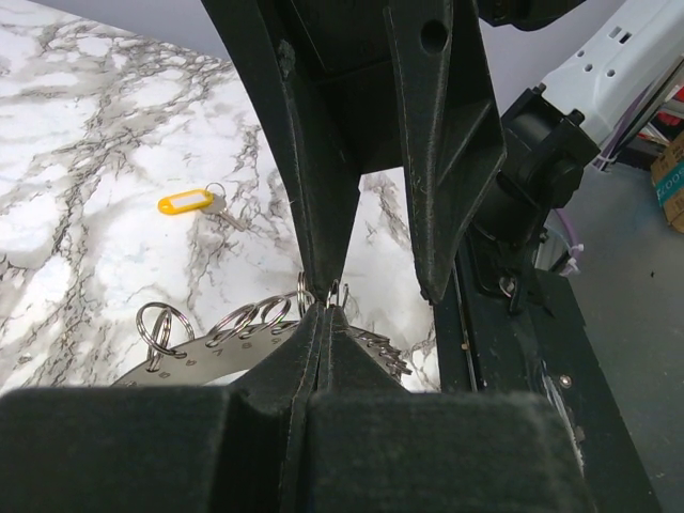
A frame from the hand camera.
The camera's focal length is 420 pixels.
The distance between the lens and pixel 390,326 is 34.5 cm.
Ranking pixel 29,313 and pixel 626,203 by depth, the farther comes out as pixel 626,203.
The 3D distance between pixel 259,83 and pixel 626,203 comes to 65.4 cm.
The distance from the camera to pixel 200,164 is 42.1 cm.
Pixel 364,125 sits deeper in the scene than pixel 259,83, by 3.2 cm.
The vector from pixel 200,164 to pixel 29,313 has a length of 21.0 cm.
